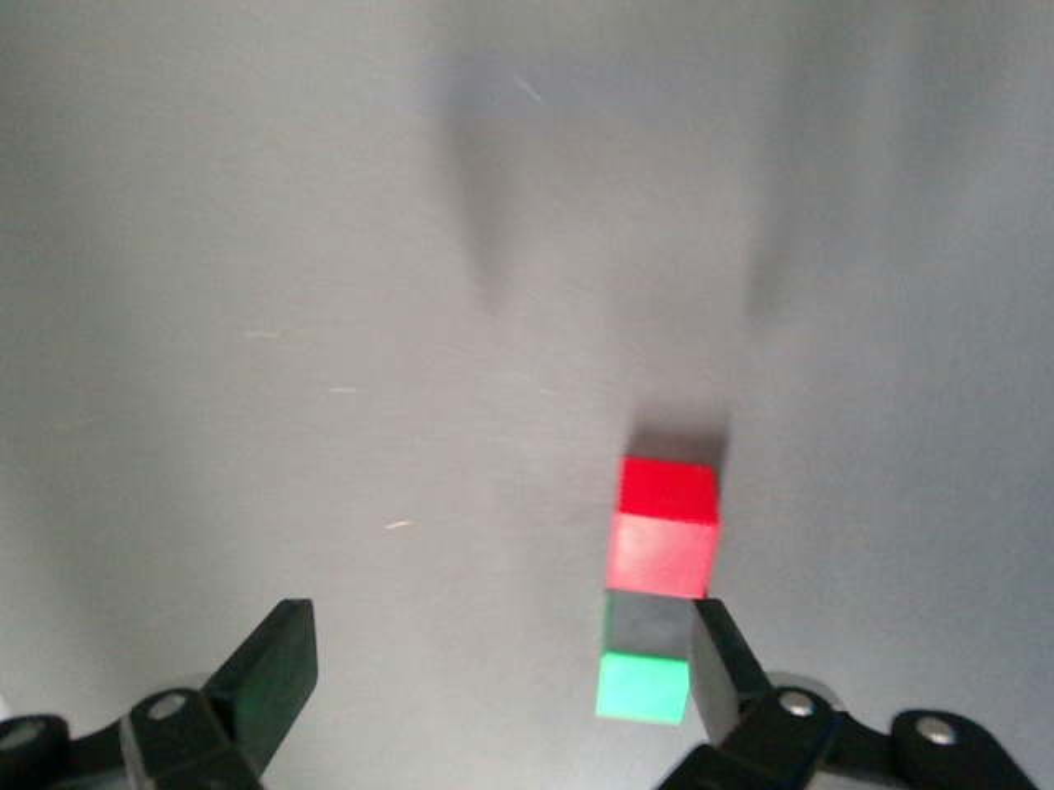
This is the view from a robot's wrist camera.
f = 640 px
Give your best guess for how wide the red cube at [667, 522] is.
1.4 in.
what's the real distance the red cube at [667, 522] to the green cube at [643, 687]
3.8 in.
